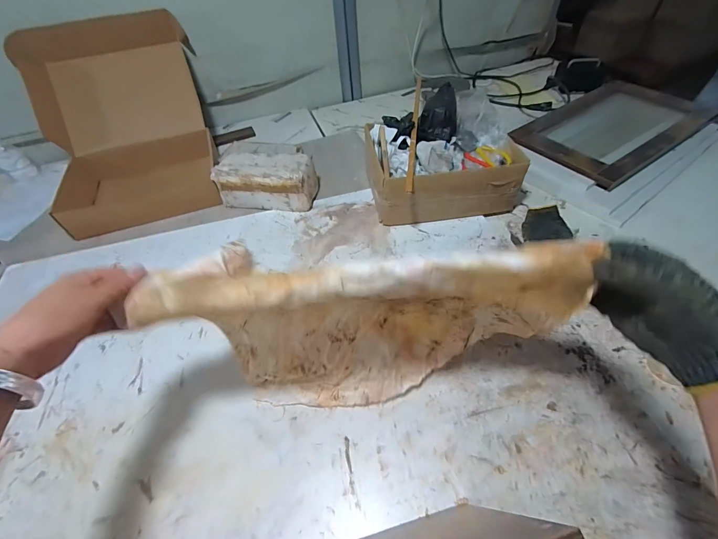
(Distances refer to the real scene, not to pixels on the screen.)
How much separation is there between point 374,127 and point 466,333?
0.560 meters

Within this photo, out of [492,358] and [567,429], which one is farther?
[492,358]

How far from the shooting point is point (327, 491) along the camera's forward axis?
1.446 feet

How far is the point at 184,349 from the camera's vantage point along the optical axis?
598 mm

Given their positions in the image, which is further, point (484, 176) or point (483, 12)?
point (483, 12)

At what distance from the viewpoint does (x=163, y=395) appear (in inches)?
21.53

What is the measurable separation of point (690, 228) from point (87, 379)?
1.330 metres

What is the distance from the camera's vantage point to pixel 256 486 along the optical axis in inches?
17.79

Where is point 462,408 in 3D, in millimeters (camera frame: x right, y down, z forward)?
(154, 207, 497)

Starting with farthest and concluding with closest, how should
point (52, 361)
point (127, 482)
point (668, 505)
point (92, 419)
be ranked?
point (92, 419)
point (127, 482)
point (668, 505)
point (52, 361)

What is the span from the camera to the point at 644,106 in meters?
0.974

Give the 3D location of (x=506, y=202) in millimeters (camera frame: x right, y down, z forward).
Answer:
(338, -154, 767)

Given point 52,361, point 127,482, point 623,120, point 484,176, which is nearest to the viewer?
point 52,361

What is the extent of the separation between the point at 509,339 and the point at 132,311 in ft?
1.762

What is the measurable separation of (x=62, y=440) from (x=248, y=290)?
18.21 inches

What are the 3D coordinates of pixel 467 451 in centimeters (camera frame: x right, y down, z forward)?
(15.0, 25.2, 46.1)

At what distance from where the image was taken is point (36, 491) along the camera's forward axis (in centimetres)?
46.7

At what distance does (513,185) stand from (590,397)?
1.453 ft

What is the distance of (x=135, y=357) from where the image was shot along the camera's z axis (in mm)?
588

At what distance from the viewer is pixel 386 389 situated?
0.497m

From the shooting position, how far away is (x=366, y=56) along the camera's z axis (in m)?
1.154

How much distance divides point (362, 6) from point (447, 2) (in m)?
0.363

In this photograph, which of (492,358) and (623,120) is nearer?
(492,358)
